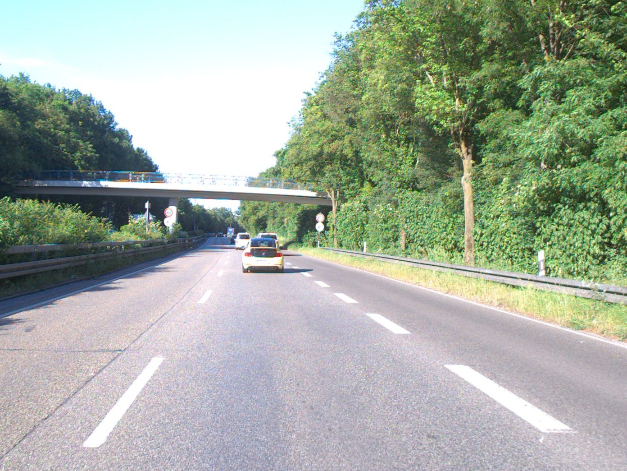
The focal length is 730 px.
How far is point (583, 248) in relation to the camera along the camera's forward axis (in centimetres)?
1993

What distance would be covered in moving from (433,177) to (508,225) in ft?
38.0

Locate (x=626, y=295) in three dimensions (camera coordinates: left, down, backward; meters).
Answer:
(-5.50, 1.01, -13.04)

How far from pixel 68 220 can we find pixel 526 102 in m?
16.9

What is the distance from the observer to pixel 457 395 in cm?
739

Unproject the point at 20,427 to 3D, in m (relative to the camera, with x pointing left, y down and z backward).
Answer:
(2.42, 1.50, -5.91)

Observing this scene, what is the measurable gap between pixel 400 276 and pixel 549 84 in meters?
10.7

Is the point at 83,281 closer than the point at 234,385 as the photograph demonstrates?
No

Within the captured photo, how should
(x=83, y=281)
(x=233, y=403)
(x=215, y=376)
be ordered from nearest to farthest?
(x=233, y=403) < (x=215, y=376) < (x=83, y=281)

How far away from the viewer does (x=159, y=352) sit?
9.88 m

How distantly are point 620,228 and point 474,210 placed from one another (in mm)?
10576

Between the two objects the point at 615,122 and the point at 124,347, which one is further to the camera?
the point at 615,122

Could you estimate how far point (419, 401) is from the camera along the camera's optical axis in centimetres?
708

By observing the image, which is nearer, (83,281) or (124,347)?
(124,347)

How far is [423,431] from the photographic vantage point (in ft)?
19.9

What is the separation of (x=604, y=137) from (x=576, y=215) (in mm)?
2855

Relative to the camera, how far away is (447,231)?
32157mm

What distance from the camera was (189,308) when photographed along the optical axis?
52.7 ft

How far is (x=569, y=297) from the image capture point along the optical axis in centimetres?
1410

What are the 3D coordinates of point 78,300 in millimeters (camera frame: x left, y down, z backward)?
(5765, 1506, -17609)

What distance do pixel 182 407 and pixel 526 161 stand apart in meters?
19.8

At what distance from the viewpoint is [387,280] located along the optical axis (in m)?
27.8

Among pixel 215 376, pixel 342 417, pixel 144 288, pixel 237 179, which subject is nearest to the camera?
pixel 342 417
